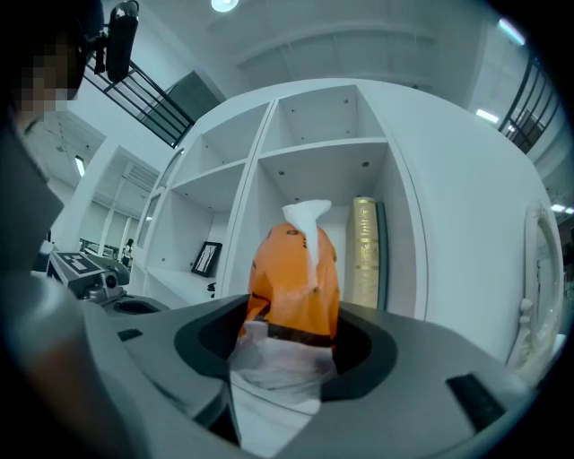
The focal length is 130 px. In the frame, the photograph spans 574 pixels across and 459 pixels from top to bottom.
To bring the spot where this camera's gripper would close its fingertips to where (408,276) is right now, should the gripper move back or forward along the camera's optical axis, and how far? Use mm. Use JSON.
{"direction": "forward", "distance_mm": 29}

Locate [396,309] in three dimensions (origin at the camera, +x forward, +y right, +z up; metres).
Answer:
(0.149, 0.161, -0.121)

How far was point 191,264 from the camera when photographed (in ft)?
1.654

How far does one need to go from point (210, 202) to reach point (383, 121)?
615mm

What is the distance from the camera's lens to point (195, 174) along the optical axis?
512 millimetres

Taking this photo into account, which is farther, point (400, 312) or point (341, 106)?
point (341, 106)

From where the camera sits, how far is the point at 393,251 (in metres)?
0.194

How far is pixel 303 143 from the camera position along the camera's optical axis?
1.717 feet

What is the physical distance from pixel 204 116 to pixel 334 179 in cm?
287.0

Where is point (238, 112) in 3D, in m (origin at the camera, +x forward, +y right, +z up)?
(0.443, -0.206, 0.478)

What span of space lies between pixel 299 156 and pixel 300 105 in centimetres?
30.9

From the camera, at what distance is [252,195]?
10.21 inches

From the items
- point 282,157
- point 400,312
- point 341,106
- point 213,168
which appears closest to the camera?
point 400,312

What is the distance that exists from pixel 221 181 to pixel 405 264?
462 millimetres

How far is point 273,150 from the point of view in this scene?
13.02 inches

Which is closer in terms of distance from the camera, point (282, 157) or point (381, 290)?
point (381, 290)

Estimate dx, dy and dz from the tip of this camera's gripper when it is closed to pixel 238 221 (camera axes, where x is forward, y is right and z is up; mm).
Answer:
(125, -81, 63)

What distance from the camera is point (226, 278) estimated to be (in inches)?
7.94

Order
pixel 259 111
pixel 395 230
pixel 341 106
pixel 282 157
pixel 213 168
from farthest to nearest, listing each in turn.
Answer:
pixel 213 168 → pixel 259 111 → pixel 341 106 → pixel 282 157 → pixel 395 230

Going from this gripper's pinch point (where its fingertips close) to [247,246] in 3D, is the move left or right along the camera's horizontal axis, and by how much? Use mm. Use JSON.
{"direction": "left", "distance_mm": 68}

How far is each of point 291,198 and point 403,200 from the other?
30.9 cm

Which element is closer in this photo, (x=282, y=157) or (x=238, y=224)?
(x=238, y=224)

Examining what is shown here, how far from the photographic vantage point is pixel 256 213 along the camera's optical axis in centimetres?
27.0

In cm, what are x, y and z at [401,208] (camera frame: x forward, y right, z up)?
(16.7, 17.0, 2.9)

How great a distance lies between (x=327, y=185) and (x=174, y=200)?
0.556 metres

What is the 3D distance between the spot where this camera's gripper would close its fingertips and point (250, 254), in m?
0.157

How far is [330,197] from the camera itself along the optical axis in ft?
1.270
